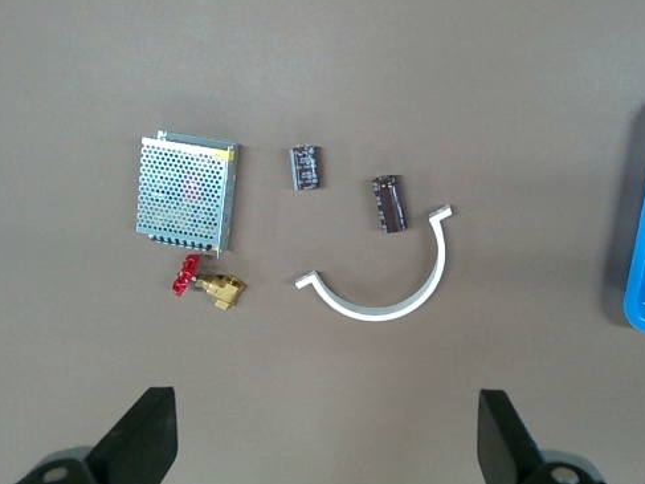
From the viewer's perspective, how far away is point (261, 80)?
0.58 m

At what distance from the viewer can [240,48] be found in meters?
0.57

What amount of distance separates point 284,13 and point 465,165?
10.28 inches

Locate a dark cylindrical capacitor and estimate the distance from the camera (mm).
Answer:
(390,204), 567 mm

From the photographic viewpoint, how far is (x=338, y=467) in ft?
2.24

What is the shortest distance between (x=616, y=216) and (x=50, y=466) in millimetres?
597

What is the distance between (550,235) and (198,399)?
487 mm

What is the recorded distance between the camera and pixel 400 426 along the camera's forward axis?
0.66 m

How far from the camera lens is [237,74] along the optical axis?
58.0 cm

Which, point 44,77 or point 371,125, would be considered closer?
point 371,125

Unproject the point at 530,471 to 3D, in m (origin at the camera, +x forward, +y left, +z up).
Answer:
(0.112, -0.046, -0.051)

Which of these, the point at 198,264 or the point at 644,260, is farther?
the point at 198,264

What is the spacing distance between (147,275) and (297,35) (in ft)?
1.12

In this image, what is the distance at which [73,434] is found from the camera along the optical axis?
0.72 m

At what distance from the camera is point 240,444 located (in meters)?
0.69

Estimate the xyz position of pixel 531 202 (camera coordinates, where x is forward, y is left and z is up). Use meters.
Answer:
(0.568, -0.238, 0.045)

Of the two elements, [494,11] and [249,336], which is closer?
[494,11]

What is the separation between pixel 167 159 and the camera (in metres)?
0.58
